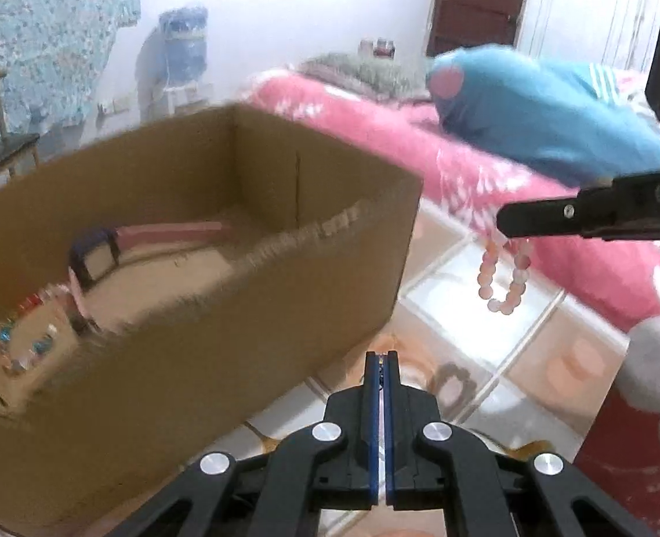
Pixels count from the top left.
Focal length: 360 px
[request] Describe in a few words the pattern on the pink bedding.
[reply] White floral print
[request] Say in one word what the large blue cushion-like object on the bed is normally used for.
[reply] Sleeping
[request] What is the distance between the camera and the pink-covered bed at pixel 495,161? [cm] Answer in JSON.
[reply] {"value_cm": 42.5}
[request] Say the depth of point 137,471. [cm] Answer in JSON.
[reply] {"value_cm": 13.6}
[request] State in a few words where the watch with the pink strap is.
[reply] Inside the cardboard box
